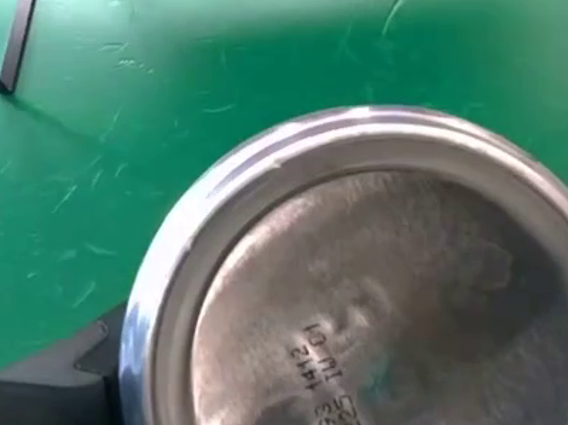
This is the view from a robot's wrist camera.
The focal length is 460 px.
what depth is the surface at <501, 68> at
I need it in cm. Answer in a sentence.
Along the camera's viewing axis, the surface at <501, 68> is 26.6 centimetres out.
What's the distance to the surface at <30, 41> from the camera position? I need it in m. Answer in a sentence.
Measured from the camera, the surface at <30, 41> is 0.310 metres away.
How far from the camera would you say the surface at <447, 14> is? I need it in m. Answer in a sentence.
The estimated depth of the surface at <447, 14> from the camera is 0.283 metres.
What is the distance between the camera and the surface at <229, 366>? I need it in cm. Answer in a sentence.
The estimated depth of the surface at <229, 366> from the camera is 6.5 centimetres.
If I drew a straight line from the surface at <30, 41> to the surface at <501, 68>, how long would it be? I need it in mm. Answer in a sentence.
Measured in 3D, the distance from the surface at <30, 41> to the surface at <501, 68> is 301 millimetres.
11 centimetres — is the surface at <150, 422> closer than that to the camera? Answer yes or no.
yes
